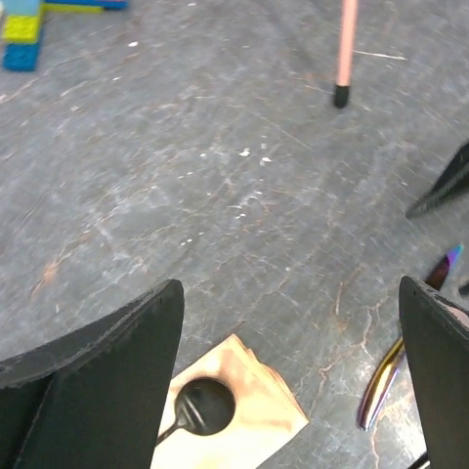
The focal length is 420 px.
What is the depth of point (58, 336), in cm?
38.3
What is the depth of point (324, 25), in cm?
55.5
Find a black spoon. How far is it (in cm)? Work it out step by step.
Pixel: (206, 403)
Opposite edges: (188, 382), (198, 435)
Size in the image = sqrt((198 - 188)^2 + (435 - 382)^2) = 54 px
Physical size: about 4.4 cm
Distance = focal length * physical size / size in the image = 420 * 4.4 / 54 = 34.2 cm
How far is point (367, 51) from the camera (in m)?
0.547
